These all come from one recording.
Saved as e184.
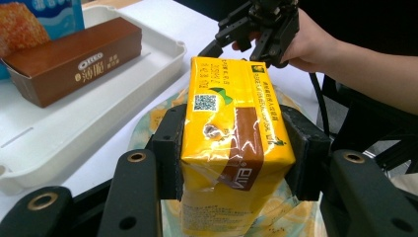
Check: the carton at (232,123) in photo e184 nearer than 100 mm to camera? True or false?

true

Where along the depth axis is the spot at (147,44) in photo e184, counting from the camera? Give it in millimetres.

425 mm

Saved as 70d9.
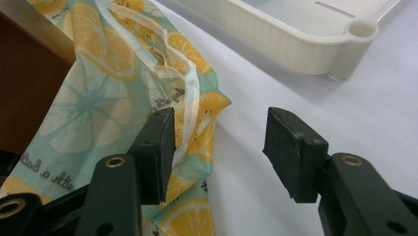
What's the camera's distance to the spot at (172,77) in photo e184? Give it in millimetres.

388 mm

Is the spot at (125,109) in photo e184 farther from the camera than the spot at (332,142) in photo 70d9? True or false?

true

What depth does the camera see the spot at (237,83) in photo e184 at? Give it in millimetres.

103 mm

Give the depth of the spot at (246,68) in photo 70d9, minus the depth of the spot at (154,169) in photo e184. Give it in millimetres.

107 mm

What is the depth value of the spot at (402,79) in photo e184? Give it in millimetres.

339 mm

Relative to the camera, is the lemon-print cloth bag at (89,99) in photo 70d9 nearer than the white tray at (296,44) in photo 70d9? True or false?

true

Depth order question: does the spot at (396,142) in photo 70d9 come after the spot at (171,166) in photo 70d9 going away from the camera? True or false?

true

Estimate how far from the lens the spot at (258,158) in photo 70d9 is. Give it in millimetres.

137 mm

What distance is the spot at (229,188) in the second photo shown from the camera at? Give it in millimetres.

133 mm

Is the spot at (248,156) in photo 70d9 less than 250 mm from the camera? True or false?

true

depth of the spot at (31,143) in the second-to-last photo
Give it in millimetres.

247 mm

